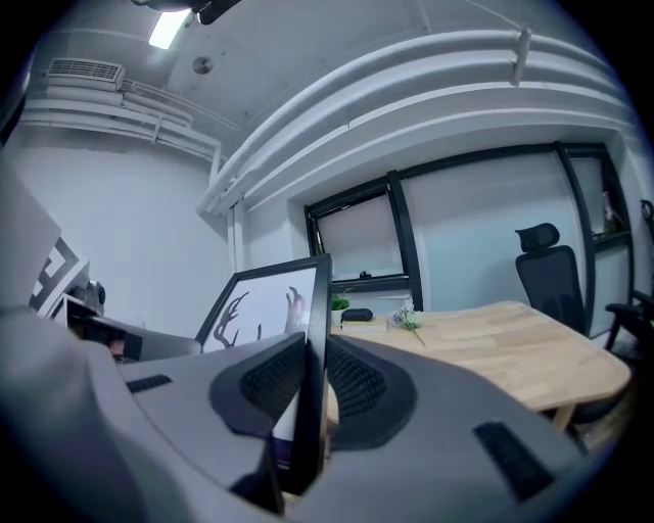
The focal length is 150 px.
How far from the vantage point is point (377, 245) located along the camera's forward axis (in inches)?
53.22

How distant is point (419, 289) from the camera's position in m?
0.997

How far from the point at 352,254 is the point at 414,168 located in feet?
3.108

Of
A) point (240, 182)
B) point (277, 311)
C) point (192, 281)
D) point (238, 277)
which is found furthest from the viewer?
point (192, 281)

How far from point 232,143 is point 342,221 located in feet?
6.311

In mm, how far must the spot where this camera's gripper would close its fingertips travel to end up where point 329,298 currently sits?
36

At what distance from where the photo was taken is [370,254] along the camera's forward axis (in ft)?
4.609

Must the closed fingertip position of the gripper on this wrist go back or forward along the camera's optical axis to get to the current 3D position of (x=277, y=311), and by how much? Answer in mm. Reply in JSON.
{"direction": "forward", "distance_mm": 30}

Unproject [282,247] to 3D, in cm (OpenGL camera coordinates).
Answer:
(-35.3, 12.2, -140.4)

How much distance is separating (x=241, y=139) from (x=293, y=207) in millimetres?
1425

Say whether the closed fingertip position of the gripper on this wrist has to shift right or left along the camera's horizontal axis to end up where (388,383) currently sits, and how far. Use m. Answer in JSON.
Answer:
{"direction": "right", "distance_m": 0.035}

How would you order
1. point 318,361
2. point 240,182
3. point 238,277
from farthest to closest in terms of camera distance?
point 240,182
point 238,277
point 318,361

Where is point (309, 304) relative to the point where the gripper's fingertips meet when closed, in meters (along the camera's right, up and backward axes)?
(-0.003, 0.014, -0.026)

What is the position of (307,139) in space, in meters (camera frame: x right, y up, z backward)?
(-0.091, 0.824, -0.888)

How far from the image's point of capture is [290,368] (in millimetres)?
87

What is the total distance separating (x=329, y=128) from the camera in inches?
32.10

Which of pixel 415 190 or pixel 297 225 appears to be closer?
pixel 415 190

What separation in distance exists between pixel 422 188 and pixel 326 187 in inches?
31.49

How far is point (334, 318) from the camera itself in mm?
833

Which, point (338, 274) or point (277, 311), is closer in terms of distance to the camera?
point (277, 311)

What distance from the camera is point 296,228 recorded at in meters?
1.429

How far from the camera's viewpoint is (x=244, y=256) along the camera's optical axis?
1585 mm

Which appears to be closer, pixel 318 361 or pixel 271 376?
pixel 271 376

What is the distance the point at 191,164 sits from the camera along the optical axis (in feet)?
4.875

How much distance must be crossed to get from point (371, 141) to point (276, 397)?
1355 mm

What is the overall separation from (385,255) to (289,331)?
136.0 centimetres

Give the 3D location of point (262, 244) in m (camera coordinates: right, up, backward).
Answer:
(-0.628, 0.174, -1.595)
